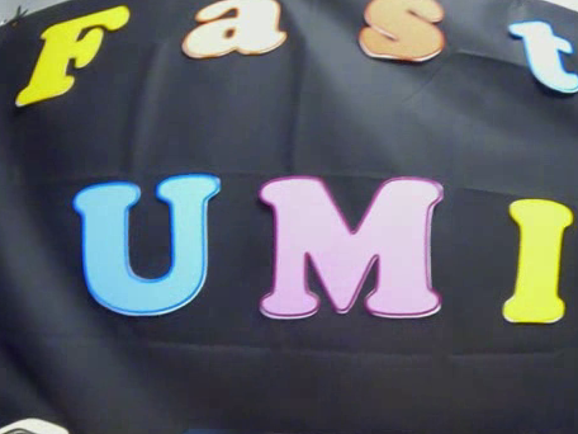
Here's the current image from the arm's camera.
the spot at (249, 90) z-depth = 90.4 centimeters
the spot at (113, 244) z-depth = 85.2 centimeters
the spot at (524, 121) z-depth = 87.2 centimeters
